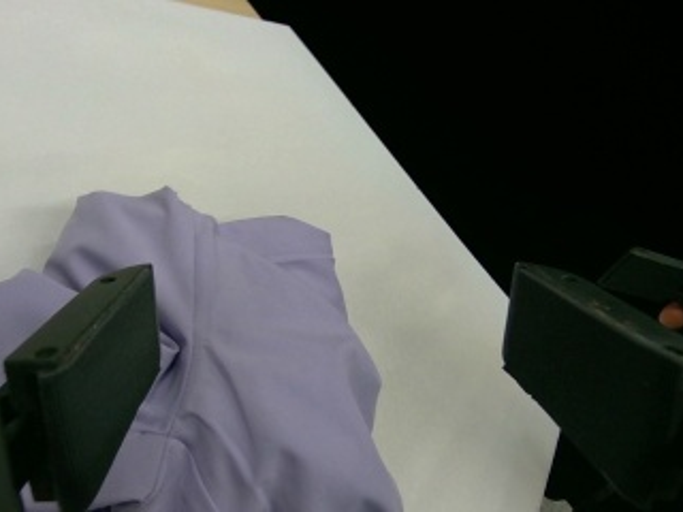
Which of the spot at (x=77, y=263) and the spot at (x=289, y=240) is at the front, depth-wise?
The spot at (x=77, y=263).
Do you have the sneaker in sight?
Nope.
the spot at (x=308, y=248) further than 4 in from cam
Yep.
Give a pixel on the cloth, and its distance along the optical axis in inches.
(x=250, y=361), 6.2 in
